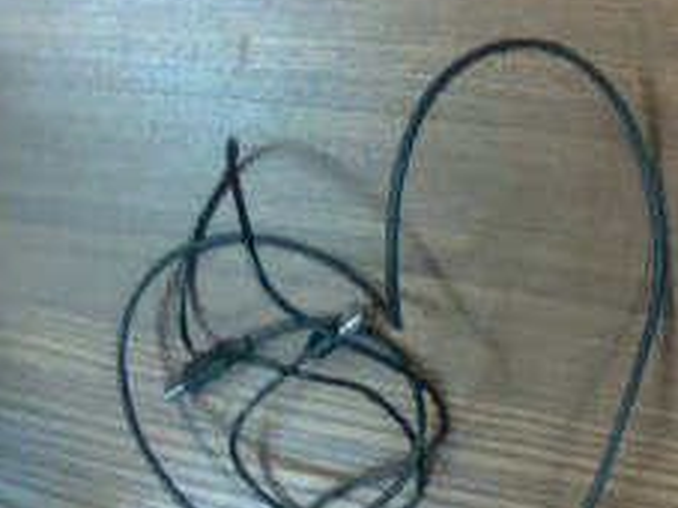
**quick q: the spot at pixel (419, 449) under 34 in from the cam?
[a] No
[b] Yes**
b

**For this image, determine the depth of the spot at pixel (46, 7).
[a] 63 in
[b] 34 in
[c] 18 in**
c

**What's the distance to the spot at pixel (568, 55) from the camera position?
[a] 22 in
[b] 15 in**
b

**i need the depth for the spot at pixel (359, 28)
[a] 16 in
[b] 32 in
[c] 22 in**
a

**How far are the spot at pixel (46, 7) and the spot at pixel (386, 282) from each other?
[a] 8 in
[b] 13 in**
a

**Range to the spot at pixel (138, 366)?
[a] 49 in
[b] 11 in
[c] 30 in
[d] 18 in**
d

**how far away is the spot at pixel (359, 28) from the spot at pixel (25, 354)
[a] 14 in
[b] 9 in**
b

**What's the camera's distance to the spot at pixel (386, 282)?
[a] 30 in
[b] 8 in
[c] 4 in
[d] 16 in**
d

